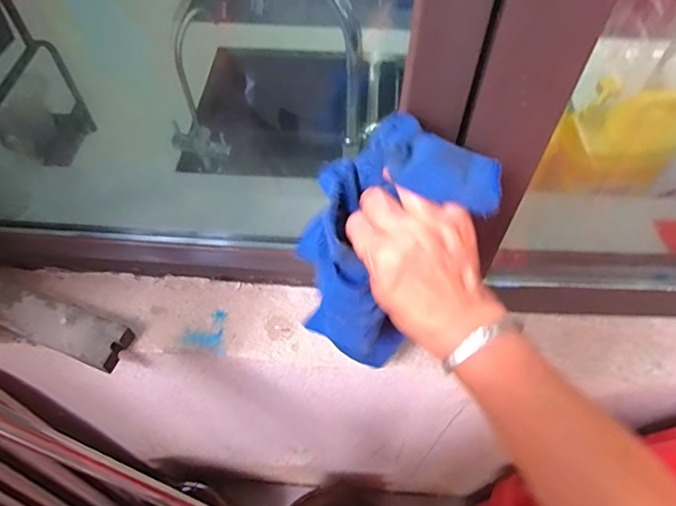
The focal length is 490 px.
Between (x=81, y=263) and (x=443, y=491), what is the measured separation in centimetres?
103.3

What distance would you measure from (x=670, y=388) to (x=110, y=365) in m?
0.630

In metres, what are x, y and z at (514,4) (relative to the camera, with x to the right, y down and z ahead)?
(0.101, -0.142, 0.280)

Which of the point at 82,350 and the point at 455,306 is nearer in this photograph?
the point at 455,306

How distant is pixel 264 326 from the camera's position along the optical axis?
588mm

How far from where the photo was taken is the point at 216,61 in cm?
108.9

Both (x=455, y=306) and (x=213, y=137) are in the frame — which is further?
(x=213, y=137)

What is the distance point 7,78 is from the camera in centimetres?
68.5

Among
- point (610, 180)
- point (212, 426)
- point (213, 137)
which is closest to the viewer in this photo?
point (610, 180)

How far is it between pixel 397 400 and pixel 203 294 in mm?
292

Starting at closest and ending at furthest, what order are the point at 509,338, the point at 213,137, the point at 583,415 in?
the point at 583,415 → the point at 509,338 → the point at 213,137

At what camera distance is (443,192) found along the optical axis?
32.7 cm

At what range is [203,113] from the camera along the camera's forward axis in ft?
3.198

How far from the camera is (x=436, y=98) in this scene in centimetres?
37.2

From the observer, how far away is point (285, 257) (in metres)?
0.611

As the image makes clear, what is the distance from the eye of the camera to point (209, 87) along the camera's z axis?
40.74 inches

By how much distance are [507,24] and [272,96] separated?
2.319 feet

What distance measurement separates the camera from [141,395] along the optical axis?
702 millimetres

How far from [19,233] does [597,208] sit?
2.446 ft

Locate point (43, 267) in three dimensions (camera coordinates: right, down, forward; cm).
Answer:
(-37.4, 1.9, 61.6)

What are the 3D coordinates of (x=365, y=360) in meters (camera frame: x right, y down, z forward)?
(0.028, 0.112, 0.508)

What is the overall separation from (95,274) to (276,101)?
0.486 metres

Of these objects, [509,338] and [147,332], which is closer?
[509,338]
